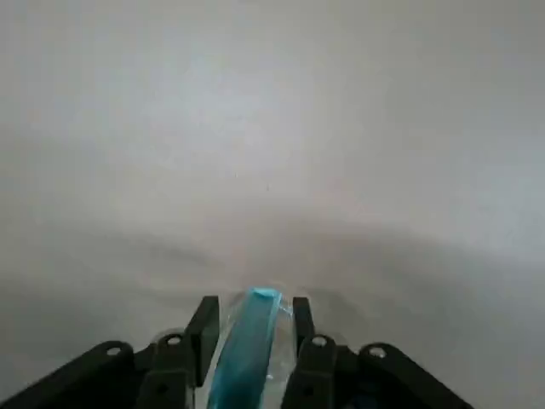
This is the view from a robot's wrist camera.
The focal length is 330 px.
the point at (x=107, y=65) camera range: 26 cm
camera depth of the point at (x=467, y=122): 24 cm
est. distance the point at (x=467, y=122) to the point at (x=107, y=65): 28 cm
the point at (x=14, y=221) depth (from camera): 28 cm
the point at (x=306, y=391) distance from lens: 8 cm
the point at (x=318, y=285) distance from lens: 26 cm
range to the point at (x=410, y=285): 25 cm
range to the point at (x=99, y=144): 27 cm
